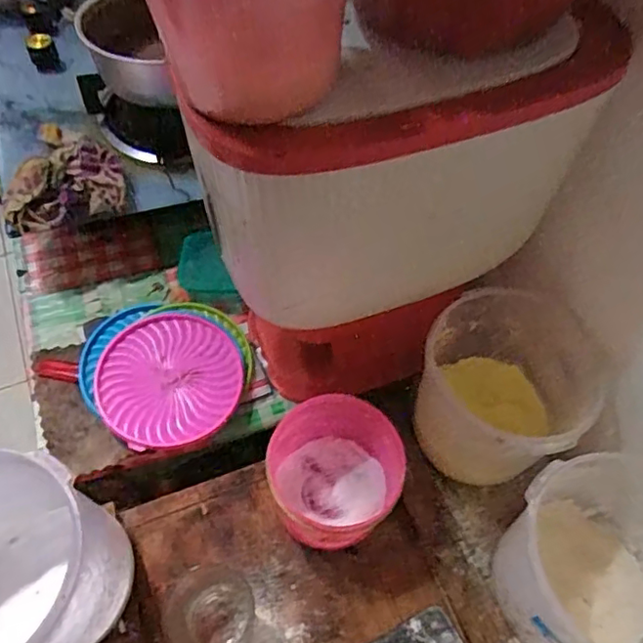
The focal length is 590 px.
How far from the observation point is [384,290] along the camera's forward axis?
1.882ft

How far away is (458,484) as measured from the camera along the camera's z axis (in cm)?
62.2

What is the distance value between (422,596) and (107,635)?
0.946 feet

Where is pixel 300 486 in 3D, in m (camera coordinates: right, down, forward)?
(-0.022, 0.170, 0.609)

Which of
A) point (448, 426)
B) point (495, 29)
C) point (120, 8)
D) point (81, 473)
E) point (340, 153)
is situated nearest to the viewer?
point (340, 153)

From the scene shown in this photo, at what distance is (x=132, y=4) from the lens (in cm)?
71.5

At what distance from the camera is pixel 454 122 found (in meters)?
0.368

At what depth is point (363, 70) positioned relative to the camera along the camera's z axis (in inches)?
15.59

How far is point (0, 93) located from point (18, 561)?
0.615m

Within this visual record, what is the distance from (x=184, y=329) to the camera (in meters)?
0.684

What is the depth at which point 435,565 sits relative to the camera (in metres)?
0.569

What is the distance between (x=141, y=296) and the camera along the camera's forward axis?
0.755 meters

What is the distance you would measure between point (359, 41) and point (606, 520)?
0.492 meters

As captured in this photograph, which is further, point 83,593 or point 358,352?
point 358,352

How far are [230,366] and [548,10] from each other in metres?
0.457

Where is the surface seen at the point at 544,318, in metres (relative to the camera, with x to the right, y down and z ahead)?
(0.223, -0.003, 0.587)

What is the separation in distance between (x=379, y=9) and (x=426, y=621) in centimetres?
49.7

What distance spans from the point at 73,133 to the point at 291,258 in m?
0.430

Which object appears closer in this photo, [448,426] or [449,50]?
[449,50]

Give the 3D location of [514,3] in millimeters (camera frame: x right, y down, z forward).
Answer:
(128, -210, 388)

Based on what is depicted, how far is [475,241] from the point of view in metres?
0.554

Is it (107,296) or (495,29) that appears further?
(107,296)

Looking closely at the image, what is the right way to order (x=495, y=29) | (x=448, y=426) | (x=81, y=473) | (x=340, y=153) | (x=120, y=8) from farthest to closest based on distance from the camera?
(x=120, y=8) > (x=81, y=473) > (x=448, y=426) > (x=495, y=29) > (x=340, y=153)
